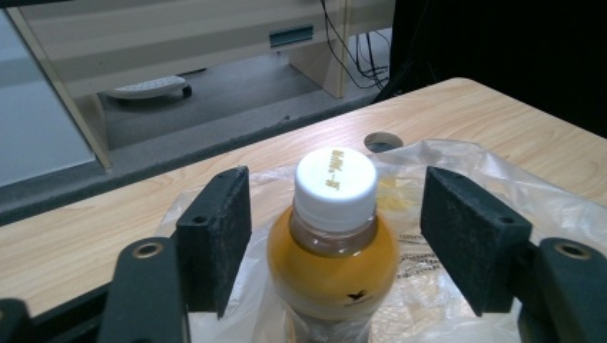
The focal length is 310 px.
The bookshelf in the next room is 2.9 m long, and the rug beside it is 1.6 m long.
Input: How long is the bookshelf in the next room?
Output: The bookshelf in the next room is 2.9 m long.
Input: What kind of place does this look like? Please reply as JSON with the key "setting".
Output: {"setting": "office"}
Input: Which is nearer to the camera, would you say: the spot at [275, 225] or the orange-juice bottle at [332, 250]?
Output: the orange-juice bottle at [332, 250]
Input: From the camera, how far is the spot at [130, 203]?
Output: ~326 millimeters
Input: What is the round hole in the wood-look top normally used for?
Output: It is normally used for passing cables through the desktop.
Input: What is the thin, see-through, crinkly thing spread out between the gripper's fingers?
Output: It is a clear plastic bag.
